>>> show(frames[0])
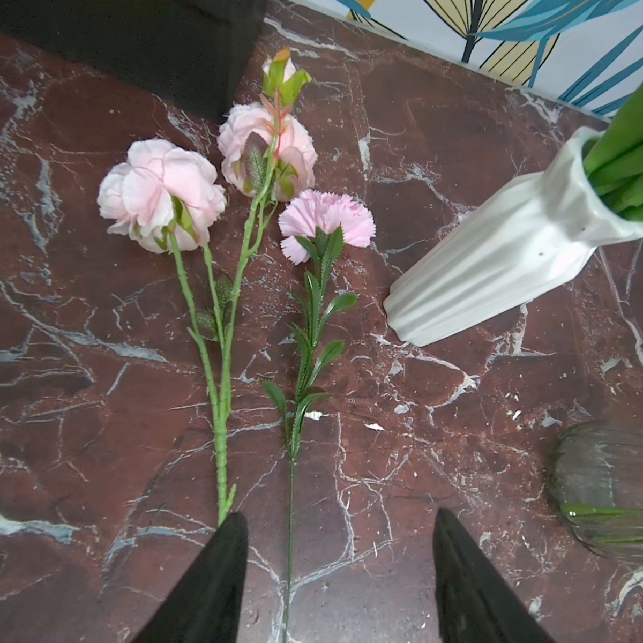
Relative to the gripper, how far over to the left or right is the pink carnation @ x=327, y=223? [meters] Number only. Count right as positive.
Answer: -0.009
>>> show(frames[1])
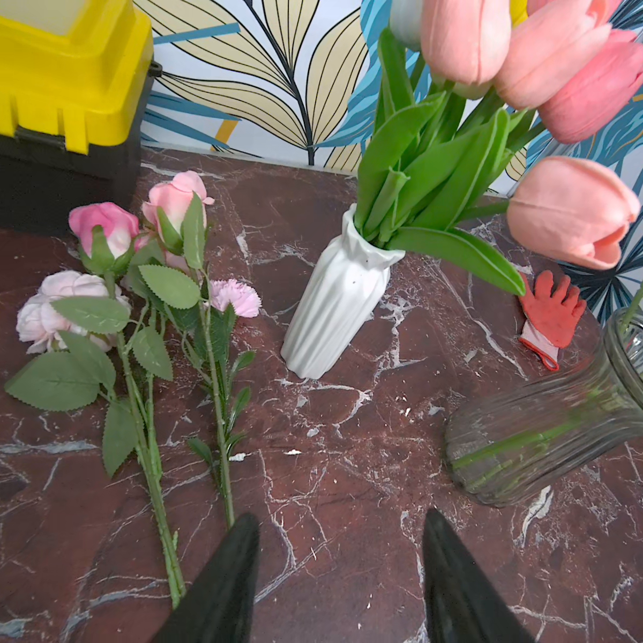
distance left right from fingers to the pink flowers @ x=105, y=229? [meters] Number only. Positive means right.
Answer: -0.194
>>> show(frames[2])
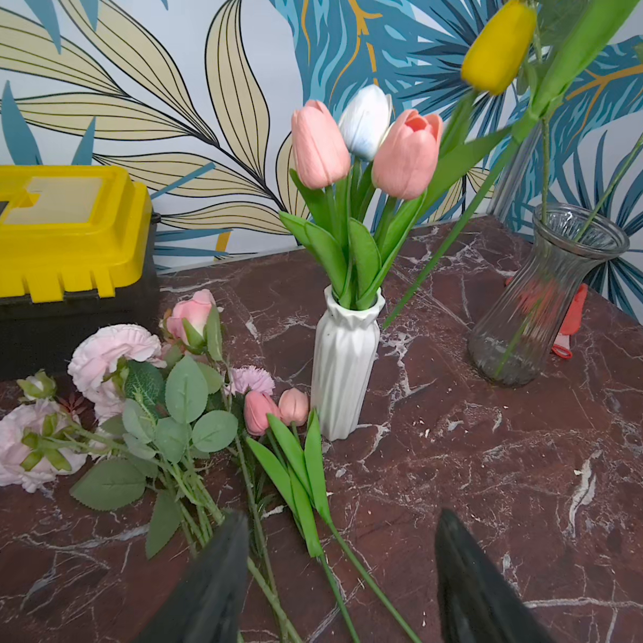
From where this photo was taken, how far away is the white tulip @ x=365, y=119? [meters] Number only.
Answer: 0.236
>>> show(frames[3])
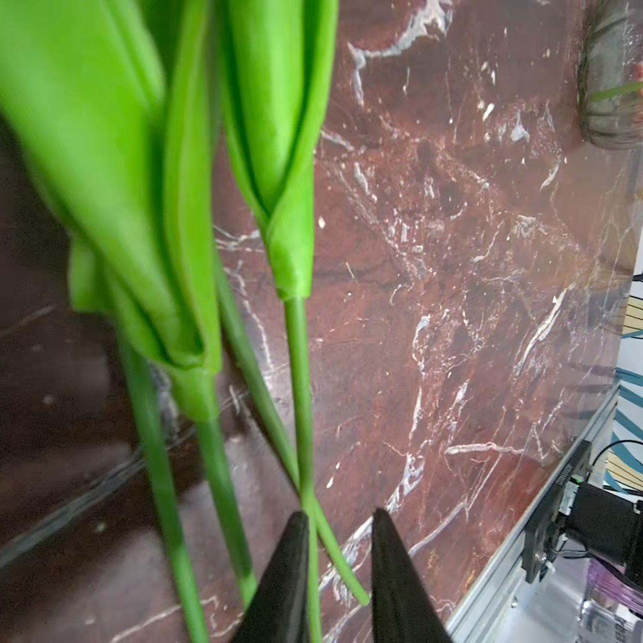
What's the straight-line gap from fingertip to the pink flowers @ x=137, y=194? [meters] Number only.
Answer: 0.085
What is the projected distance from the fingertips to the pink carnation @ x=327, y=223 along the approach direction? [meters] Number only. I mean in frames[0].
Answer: 0.203
